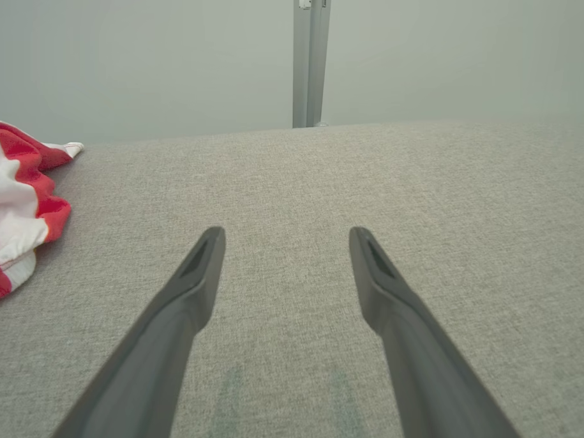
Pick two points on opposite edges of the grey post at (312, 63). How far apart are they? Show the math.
Actual span ≈ 5.8 cm
Edges: (293, 63), (325, 64)
Span in pixels = sqrt((325 - 293)^2 + (64 - 63)^2) = 32 px
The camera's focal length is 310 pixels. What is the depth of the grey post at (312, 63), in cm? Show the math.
Distance = focal length * actual span / span in pixels = 310 * 5.8 / 32 = 56.2 cm
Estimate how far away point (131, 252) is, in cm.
20.0
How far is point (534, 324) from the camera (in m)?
0.161
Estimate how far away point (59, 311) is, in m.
0.167
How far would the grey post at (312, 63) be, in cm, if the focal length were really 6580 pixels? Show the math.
Distance = focal length * actual span / span in pixels = 6580 * 5.8 / 32 = 1192.6 cm
